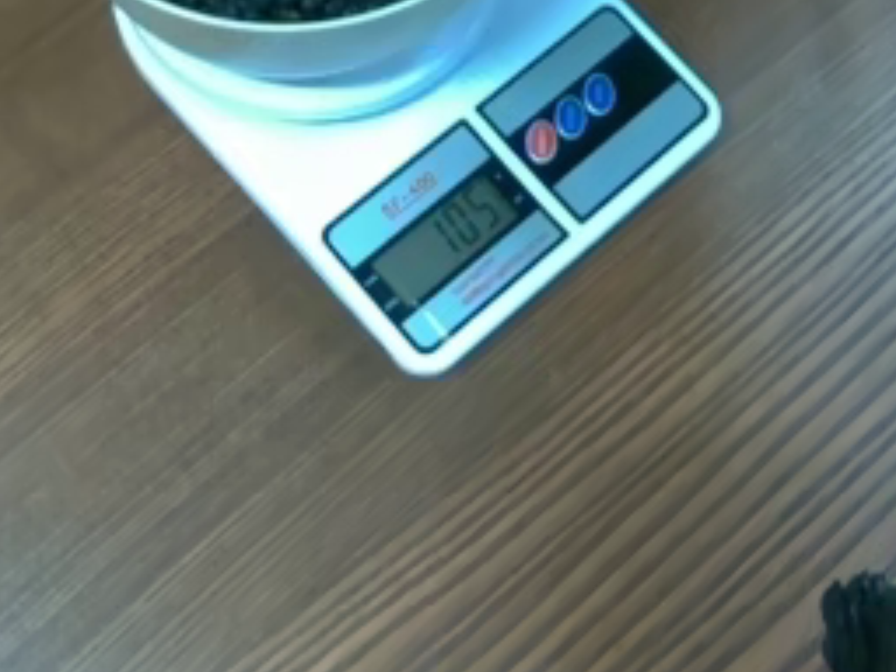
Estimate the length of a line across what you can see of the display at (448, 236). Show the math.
Real span: about 5.0 cm
Edge pixels: (390, 286), (500, 194)
Span in the image = sqrt((500 - 390)^2 + (286 - 194)^2) = 143 px
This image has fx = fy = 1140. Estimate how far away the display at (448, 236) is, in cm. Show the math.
Depth = focal length * real span / span in the image = 1140 * 5.0 / 143 = 39.9 cm
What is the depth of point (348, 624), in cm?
36.4
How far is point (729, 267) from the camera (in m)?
0.40
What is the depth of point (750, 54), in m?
0.43
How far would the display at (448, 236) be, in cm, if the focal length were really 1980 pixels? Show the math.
Depth = focal length * real span / span in the image = 1980 * 5.0 / 143 = 69.2 cm
